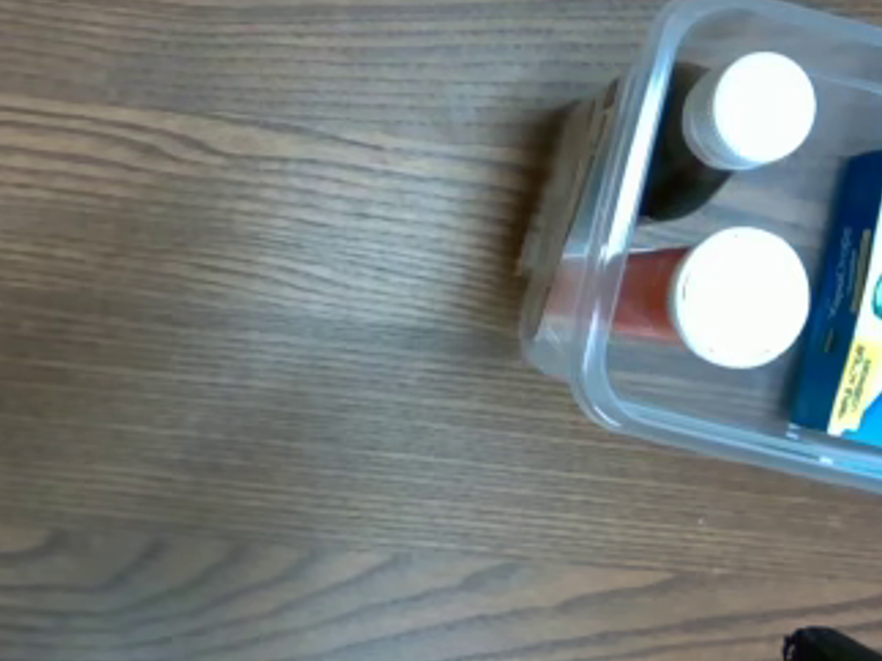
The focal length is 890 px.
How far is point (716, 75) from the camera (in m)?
0.236
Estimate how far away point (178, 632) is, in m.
0.345
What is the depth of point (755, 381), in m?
0.367
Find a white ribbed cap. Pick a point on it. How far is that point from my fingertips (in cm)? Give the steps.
Where the fingertips would meet: at (342, 658), depth ≈ 9.5 cm
White ribbed cap: at (749, 99), depth ≈ 23.6 cm
Ahead = object depth − fingertip depth = 23.6 − 9.5 = 14.1 cm
Right of the fingertips ≈ 10.7 cm
Down from the fingertips ≈ -9.9 cm
Distance = √(ahead² + right² + down²) = √(14.1² + 10.7² + (-9.9)²) = 20.3 cm
